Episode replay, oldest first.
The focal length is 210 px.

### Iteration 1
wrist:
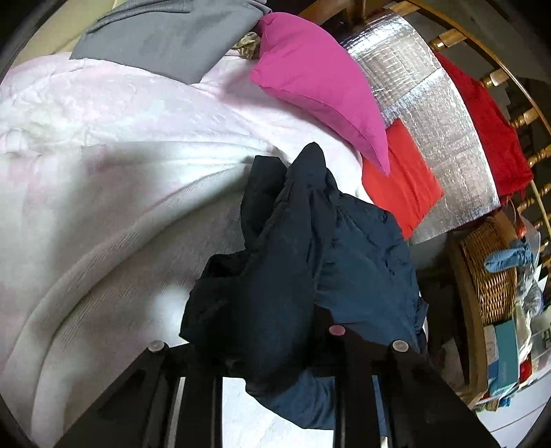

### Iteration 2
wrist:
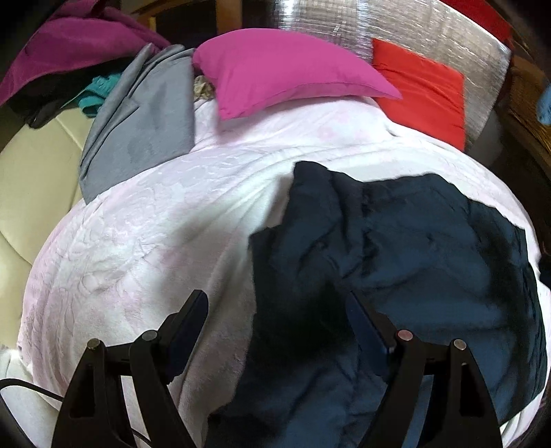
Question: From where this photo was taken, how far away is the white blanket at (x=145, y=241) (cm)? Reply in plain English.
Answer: The photo places the white blanket at (x=145, y=241) at a depth of 22.7 centimeters.

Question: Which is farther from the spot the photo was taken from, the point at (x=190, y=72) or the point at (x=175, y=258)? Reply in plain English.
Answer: Comparing the point at (x=190, y=72) with the point at (x=175, y=258), the object at greater depth is the point at (x=190, y=72).

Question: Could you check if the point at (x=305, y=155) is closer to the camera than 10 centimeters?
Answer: no

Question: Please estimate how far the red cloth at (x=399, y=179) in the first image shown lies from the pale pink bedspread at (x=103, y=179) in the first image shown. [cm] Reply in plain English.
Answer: The Euclidean distance from the red cloth at (x=399, y=179) in the first image shown to the pale pink bedspread at (x=103, y=179) in the first image shown measures 80.6 centimeters.

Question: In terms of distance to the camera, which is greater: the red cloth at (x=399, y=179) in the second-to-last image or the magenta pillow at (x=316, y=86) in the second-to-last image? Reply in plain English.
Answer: From the camera's viewpoint, the farther of the red cloth at (x=399, y=179) in the second-to-last image and the magenta pillow at (x=316, y=86) in the second-to-last image is the red cloth.

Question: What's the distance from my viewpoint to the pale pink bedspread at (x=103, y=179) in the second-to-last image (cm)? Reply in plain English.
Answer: Measured from the camera, the pale pink bedspread at (x=103, y=179) in the second-to-last image is 12.0 centimeters away.

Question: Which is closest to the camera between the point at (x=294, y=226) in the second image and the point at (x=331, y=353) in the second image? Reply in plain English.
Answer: Of the point at (x=294, y=226) in the second image and the point at (x=331, y=353) in the second image, nearest the camera position is the point at (x=331, y=353) in the second image.

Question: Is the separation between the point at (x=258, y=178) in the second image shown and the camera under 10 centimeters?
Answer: no

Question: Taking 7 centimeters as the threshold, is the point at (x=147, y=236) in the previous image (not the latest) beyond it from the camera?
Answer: yes

